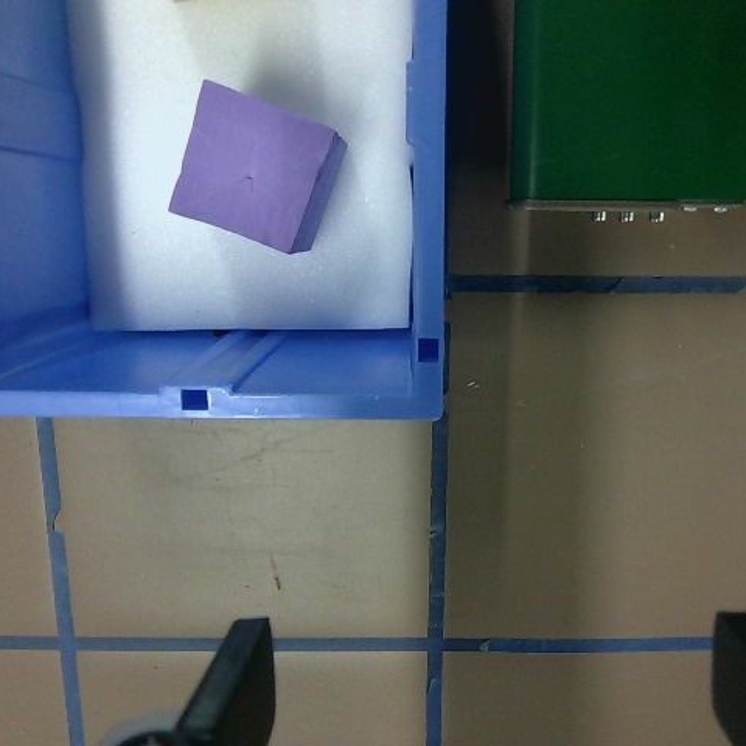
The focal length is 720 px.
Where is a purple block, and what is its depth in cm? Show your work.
Location: (260, 163)
Opposite edges: (233, 232), (277, 108)
Apparent size = √((277 - 233)² + (232 - 108)²) = 132 px
Physical size ≈ 5.8 cm
Distance = focal length × physical size / apparent size = 720 × 5.8 / 132 = 31.6 cm
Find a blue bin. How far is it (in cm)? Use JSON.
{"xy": [20, 348], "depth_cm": 32.8}
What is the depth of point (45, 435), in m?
0.445
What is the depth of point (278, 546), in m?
0.464
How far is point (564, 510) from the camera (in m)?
0.460
